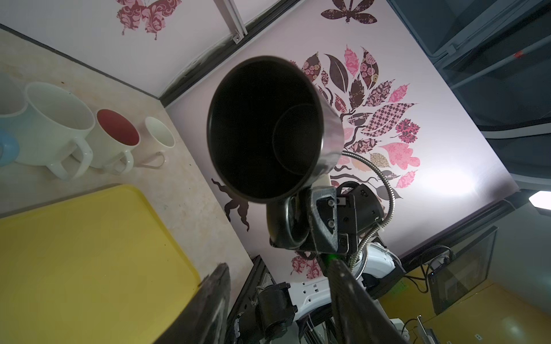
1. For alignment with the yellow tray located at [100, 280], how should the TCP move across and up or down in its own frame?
Shift 26.5 cm to the left and 18.6 cm down.
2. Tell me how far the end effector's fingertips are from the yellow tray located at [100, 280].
34.5 cm away.
